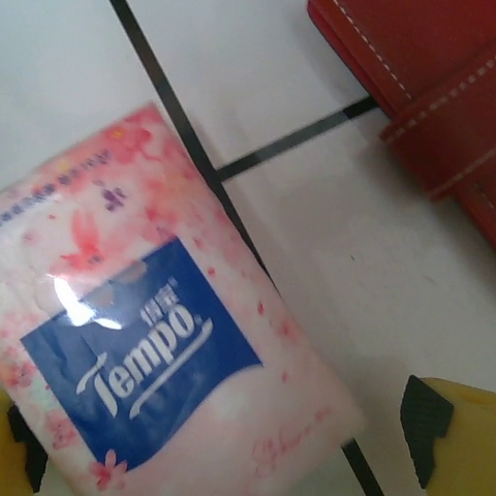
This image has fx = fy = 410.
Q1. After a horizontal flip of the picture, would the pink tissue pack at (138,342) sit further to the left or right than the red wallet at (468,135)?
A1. Right

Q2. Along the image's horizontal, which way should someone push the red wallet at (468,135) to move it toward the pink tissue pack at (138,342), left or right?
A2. Left

